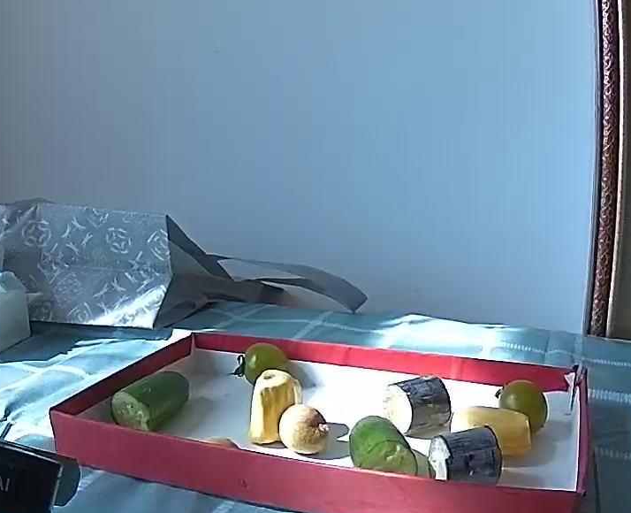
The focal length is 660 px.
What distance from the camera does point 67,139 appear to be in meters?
1.049

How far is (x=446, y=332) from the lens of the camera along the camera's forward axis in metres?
0.655

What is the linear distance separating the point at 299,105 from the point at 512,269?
0.357m

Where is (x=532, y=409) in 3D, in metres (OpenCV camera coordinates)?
(0.139, 0.094, 0.398)

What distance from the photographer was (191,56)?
947 mm

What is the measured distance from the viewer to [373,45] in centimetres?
84.7

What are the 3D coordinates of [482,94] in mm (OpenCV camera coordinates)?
(208, -210, 803)

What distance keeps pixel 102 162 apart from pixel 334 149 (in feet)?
1.282

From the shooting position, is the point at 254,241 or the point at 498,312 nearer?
the point at 498,312

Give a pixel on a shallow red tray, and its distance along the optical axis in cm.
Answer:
(313, 490), 31.8 cm

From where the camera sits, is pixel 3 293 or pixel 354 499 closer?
pixel 354 499

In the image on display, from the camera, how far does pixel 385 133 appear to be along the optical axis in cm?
85.8

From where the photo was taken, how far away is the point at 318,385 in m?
0.487

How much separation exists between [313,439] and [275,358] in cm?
12.3

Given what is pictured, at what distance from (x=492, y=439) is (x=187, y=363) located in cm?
28.0

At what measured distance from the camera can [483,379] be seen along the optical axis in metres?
0.470

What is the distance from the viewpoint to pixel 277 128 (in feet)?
2.995

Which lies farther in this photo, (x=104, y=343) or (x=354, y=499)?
(x=104, y=343)
